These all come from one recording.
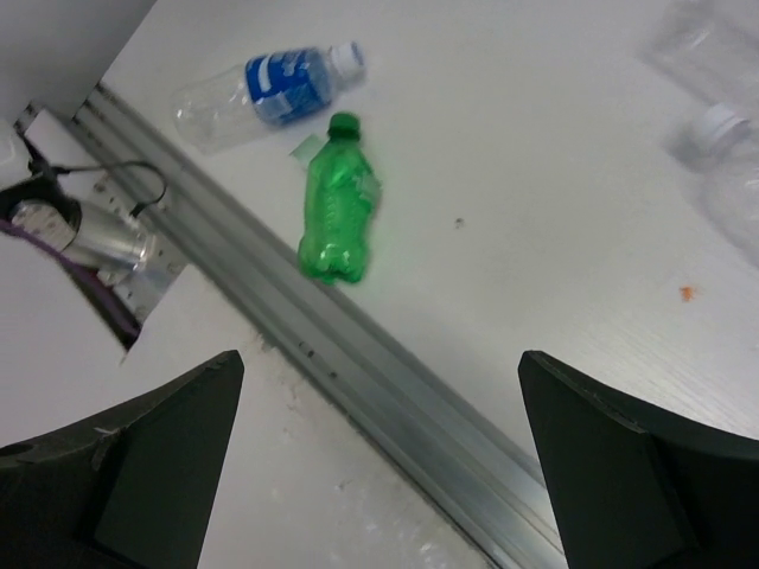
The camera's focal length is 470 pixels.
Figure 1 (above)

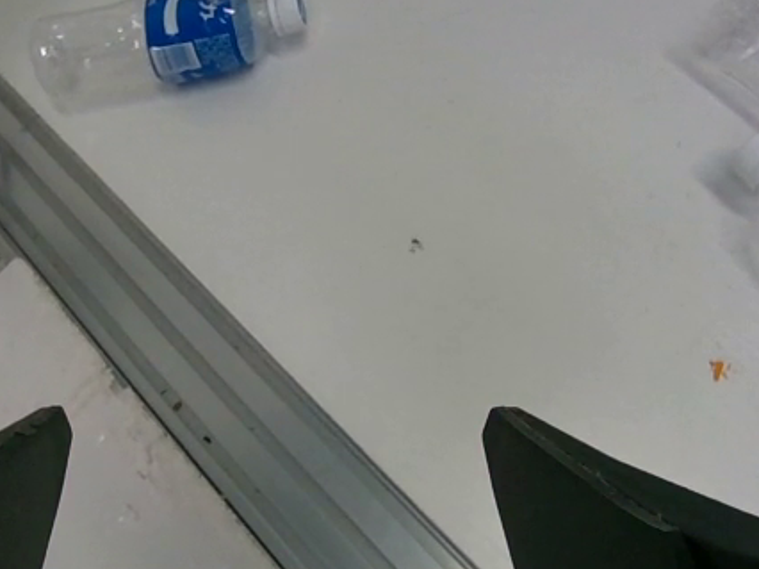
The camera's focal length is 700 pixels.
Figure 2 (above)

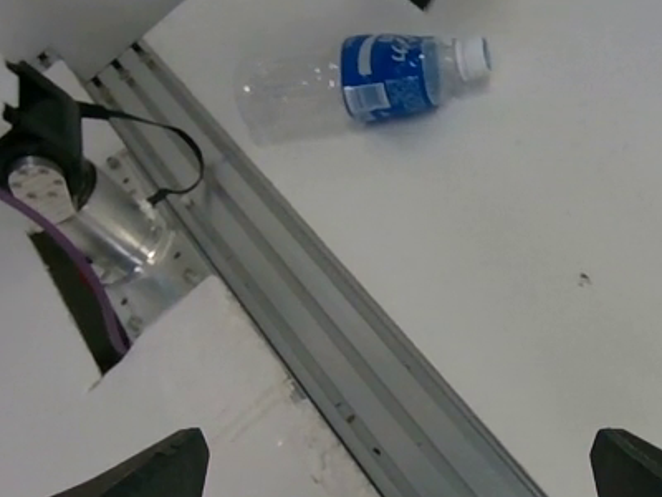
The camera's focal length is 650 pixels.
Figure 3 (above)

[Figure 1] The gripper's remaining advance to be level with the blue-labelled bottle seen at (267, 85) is 36.0cm.
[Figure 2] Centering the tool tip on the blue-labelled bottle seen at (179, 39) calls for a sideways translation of 6.8cm left.
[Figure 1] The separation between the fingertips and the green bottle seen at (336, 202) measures 27.4cm.
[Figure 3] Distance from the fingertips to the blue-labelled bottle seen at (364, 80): 40.9cm.
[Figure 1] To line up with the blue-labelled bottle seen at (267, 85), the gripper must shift left.
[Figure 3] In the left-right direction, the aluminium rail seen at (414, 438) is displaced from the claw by 0.9cm right.
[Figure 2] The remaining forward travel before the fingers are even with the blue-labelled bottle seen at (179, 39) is 38.6cm.
